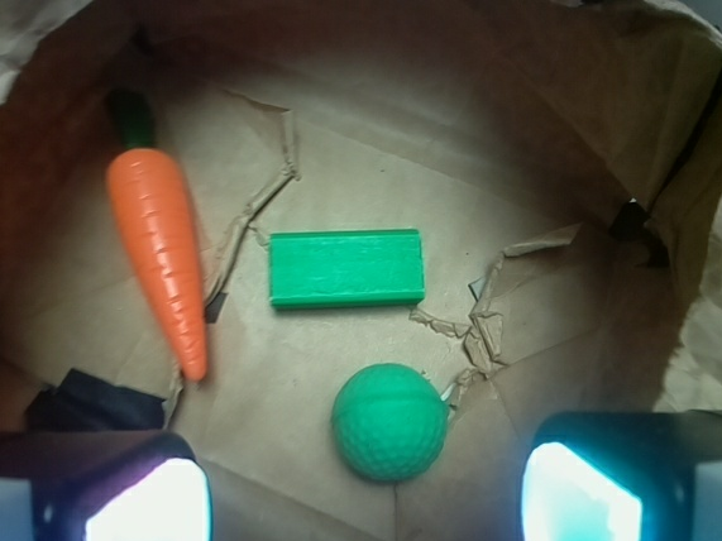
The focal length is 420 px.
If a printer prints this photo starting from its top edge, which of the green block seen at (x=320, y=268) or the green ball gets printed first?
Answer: the green block
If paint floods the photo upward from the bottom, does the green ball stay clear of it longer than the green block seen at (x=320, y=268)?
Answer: no
